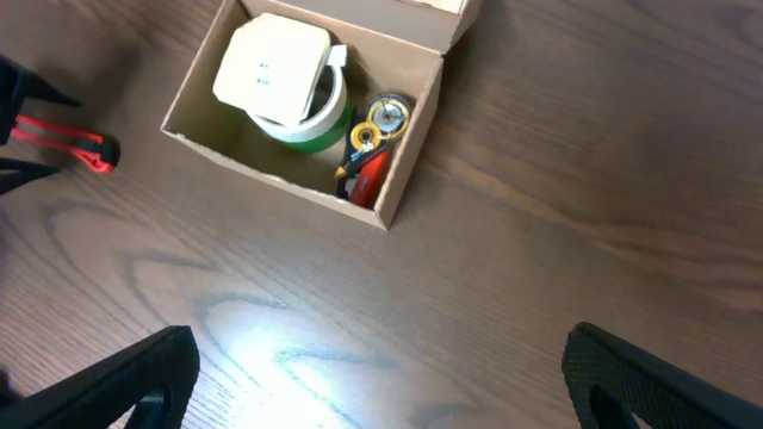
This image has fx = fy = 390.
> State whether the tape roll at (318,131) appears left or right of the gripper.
Left.
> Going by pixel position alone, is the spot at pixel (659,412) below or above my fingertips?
Below.
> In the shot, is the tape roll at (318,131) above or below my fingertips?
Above.
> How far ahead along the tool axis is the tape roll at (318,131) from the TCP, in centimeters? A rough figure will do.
26 cm.
